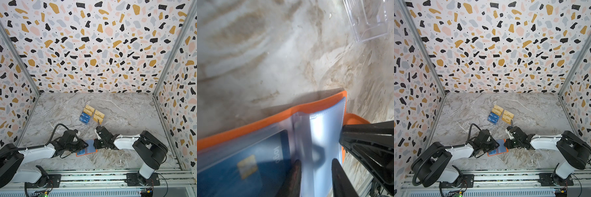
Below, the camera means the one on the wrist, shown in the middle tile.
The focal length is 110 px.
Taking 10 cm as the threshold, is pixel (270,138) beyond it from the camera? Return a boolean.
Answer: false
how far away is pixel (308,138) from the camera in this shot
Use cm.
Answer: The camera is 9.0 cm from pixel (308,138).
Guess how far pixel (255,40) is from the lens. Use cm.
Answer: It's roughly 7.0 cm from the lens.
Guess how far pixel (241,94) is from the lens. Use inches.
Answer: Depth: 2.8 in.
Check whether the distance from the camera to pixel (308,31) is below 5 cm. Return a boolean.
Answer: false
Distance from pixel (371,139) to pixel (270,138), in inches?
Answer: Straight line: 3.8 in.
